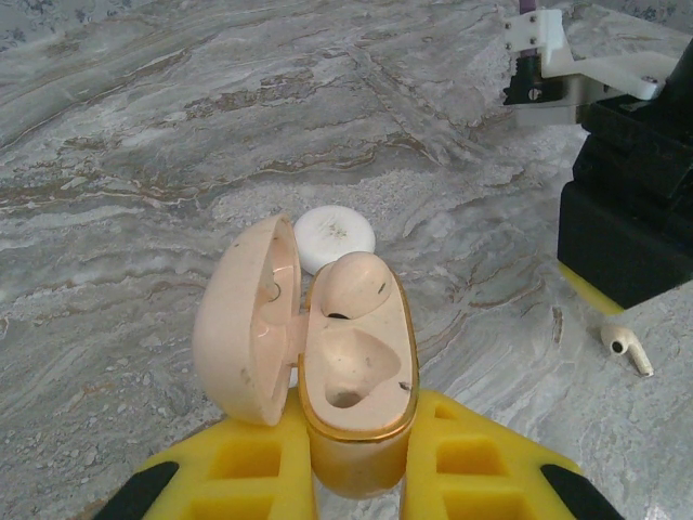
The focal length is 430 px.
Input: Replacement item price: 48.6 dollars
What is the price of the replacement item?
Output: The replacement item costs 48.6 dollars.
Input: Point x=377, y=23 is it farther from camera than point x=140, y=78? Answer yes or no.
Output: Yes
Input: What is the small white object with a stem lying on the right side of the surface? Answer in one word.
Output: Earbud
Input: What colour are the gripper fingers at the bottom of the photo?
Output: The gripper fingers are yellow.
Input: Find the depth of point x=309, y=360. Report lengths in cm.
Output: I'd say 7.8 cm.
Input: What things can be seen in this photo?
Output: Open charging case, earbuds, round white disc, gripper fingers, robot arm
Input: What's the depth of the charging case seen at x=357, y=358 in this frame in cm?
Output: Somewhere near 8.1 cm.
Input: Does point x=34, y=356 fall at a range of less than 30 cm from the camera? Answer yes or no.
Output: Yes
